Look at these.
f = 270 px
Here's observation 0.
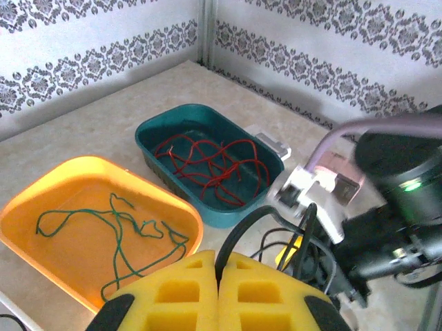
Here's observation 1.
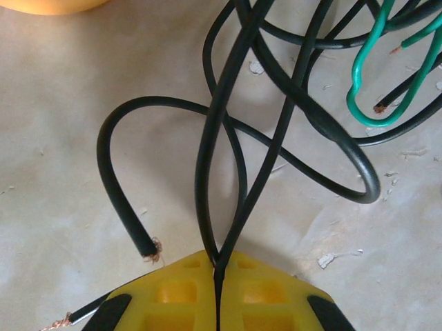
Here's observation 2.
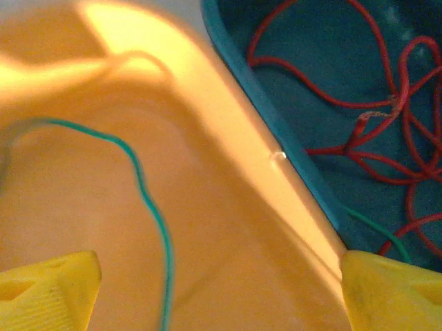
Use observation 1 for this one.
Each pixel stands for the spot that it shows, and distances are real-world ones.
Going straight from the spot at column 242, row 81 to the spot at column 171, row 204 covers 5.6 centimeters.
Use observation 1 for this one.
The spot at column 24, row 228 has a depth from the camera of 9.7 centimeters.
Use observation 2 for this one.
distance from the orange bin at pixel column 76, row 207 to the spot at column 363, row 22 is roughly 21.4 centimeters
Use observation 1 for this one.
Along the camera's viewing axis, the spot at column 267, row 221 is 10.4 centimeters out.
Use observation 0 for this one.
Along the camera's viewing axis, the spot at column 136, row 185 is 40.1 centimeters out.
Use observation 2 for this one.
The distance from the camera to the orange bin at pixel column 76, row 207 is 14.2 centimeters.
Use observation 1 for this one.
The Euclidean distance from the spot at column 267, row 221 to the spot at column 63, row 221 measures 7.6 centimeters.
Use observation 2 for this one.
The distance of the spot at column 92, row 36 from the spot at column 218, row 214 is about 10.2 centimeters.
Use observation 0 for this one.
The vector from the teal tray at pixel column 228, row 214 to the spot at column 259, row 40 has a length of 52.0 centimeters.
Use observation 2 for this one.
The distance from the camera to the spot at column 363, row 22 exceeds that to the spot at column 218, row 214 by 3.2 centimeters.
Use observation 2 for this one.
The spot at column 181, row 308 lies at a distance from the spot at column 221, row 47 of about 12.6 centimeters.
